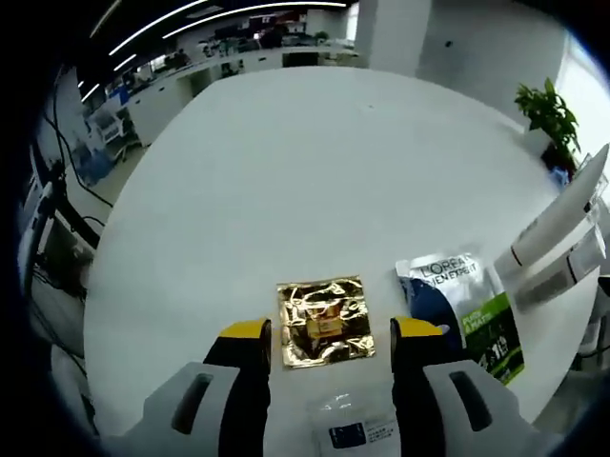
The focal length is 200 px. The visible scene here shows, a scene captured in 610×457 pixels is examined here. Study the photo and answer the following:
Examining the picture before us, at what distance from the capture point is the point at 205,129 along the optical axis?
0.956 ft

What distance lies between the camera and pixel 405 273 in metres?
0.153

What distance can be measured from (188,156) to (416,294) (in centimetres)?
34.5

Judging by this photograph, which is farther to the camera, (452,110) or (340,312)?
(452,110)

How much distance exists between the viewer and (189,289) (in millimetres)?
138

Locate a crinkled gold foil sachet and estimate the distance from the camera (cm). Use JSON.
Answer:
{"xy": [324, 320], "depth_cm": 13.4}

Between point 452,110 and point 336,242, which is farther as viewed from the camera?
point 452,110

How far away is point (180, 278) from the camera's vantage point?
0.467 feet

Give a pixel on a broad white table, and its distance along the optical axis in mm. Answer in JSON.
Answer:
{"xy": [315, 163], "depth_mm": 229}

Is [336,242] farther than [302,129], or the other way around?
[302,129]

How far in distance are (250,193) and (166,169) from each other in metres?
0.177

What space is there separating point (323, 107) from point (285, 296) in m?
0.352

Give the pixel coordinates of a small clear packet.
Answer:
[356,426]

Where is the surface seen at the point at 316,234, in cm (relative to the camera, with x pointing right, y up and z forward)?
(-0.7, 0.0, 17.3)

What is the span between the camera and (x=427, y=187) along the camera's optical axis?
21.7cm

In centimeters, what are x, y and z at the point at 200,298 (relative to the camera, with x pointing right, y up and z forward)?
(-10.1, -5.2, 13.5)

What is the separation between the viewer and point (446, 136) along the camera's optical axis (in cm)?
31.3

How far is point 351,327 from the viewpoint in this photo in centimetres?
13.2

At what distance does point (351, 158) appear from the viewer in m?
0.238

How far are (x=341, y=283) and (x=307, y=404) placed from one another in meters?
0.095
